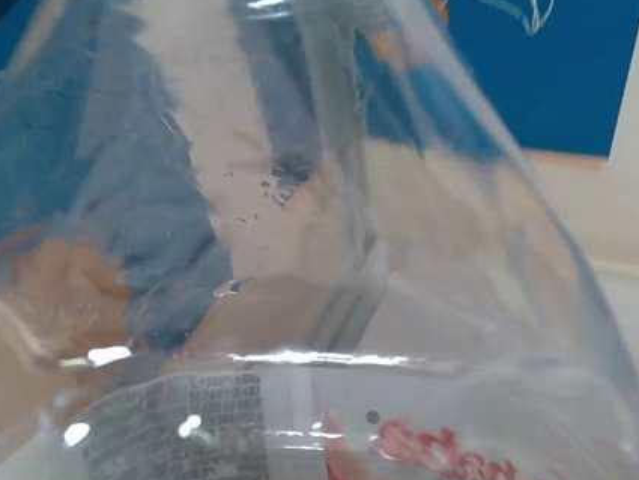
Ranking the surface at x=226, y=30 and the surface at x=606, y=38 by distance from the camera, which comes out farther? Use a full sentence.
Comparing the surface at x=226, y=30 with the surface at x=606, y=38, the object at greater depth is the surface at x=606, y=38.

What's the camera's distance to the surface at x=176, y=133? Use a full sentence.
The scene depth at the surface at x=176, y=133 is 26.0 cm.

How far is the surface at x=184, y=78 from where the picture was taken? Use a full sentence.
The distance between the lens and the surface at x=184, y=78 is 27.2 cm.

What depth does the camera see the surface at x=632, y=193 at? Use a full sentence.
The depth of the surface at x=632, y=193 is 60.1 cm.

Which one is closer to the lens, the surface at x=163, y=0 or the surface at x=311, y=57, in this image? Use a full sentence.
In the depth comparison of the surface at x=163, y=0 and the surface at x=311, y=57, the closer one is the surface at x=163, y=0.

Say how far the surface at x=176, y=133 is from the surface at x=163, y=0. Use a full sentence.
The actual distance between the surface at x=176, y=133 and the surface at x=163, y=0 is close to 6.4 cm.

